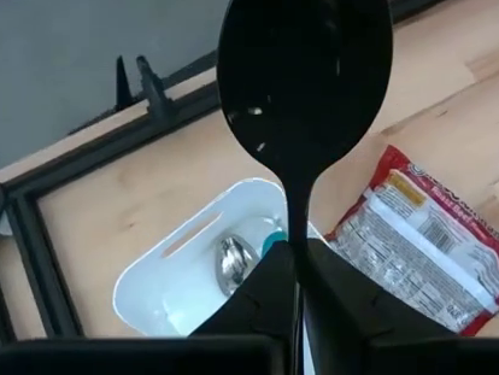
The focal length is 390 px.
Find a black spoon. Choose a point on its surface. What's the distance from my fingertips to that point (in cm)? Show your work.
Where the fingertips would meet: at (301, 259), depth ≈ 11.0 cm
Black spoon: at (304, 52), depth ≈ 9.2 cm
Forward = object depth - fingertip depth = 9.2 - 11.0 = -1.8 cm
Right of the fingertips ≈ -0.1 cm
Down from the fingertips ≈ -5.2 cm
Total distance = sqrt(forward^2 + right^2 + down^2) = sqrt((-1.8)^2 + (-0.1)^2 + (-5.2)^2) = 5.5 cm
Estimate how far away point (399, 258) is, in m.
0.298
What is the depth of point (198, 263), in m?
0.327
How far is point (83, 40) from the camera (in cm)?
146.1
